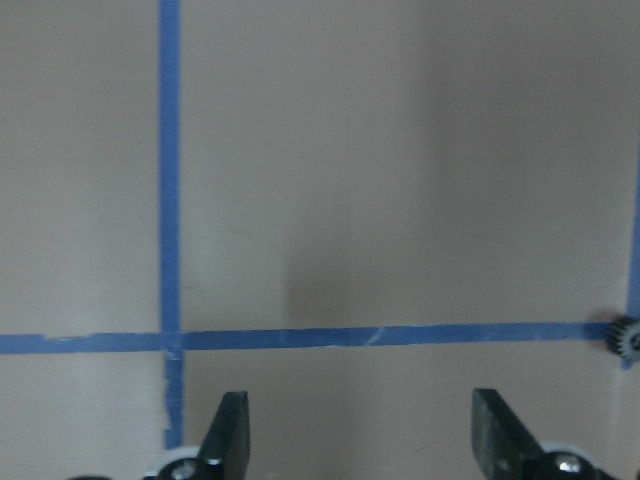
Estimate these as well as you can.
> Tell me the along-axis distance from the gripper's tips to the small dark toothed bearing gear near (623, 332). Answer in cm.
Roughly 9.0cm.
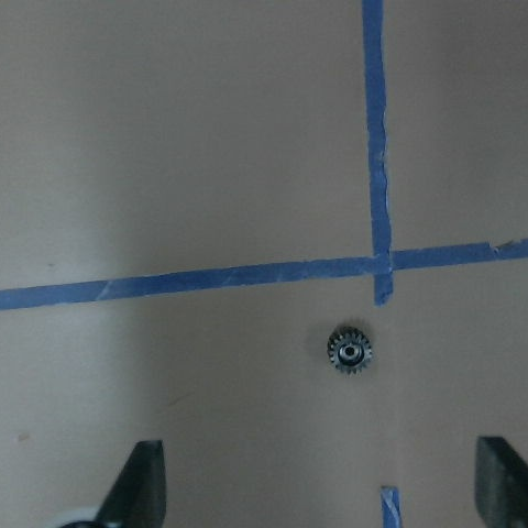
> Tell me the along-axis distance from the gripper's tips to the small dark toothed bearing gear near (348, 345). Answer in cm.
Roughly 9.8cm.
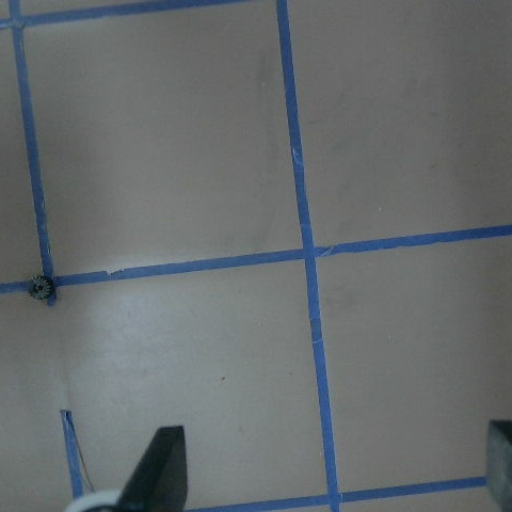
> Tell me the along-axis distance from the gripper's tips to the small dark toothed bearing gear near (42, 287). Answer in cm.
Roughly 30.4cm.
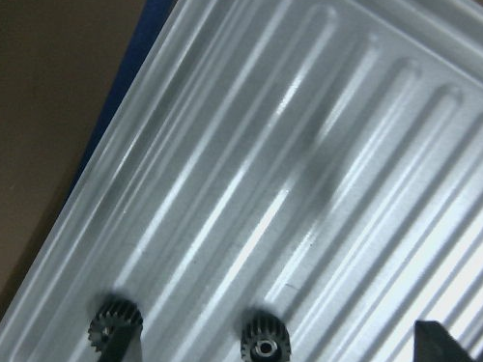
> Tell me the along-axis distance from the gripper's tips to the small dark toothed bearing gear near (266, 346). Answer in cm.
Roughly 3.4cm.
